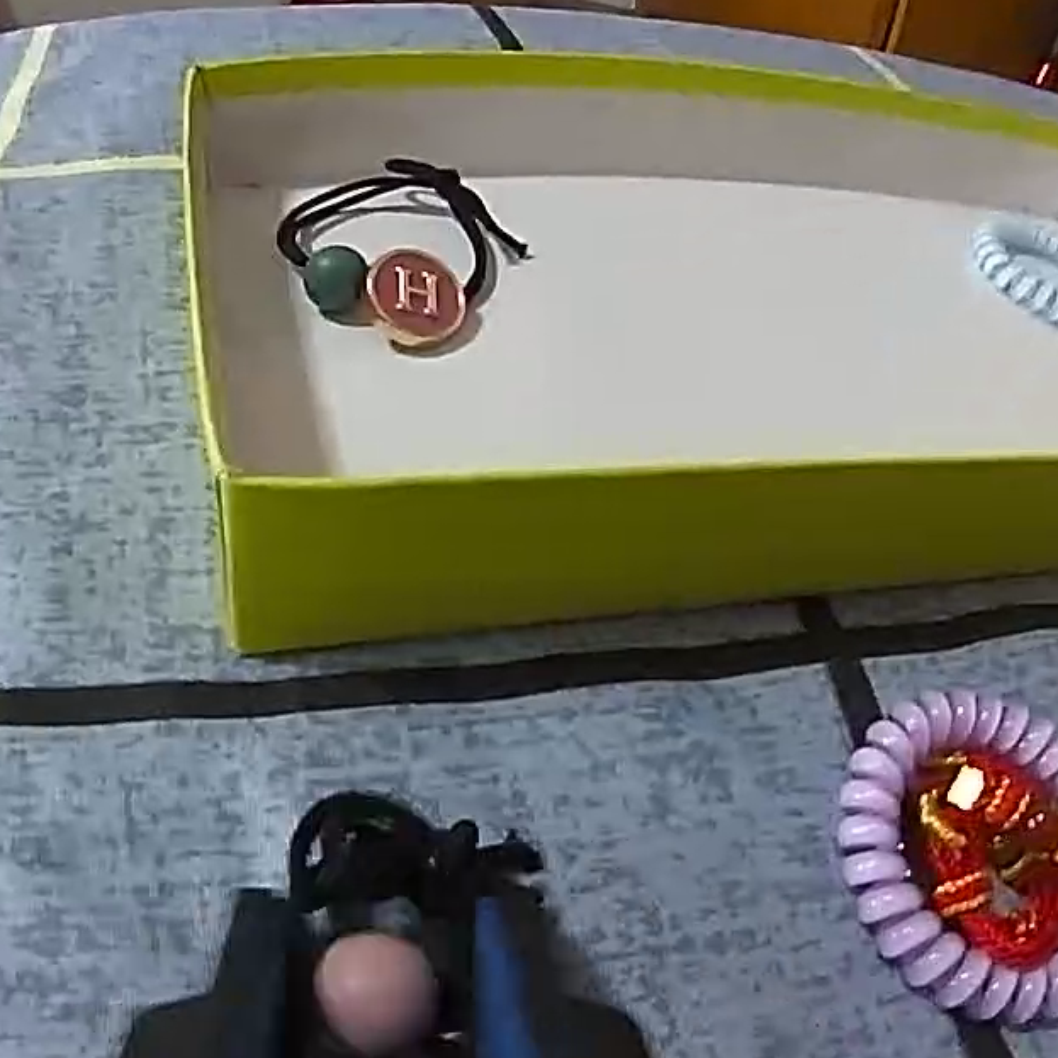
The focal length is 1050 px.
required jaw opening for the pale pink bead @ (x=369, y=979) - 0.013m
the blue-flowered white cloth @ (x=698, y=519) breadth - not in frame
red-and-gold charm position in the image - (x=989, y=877)
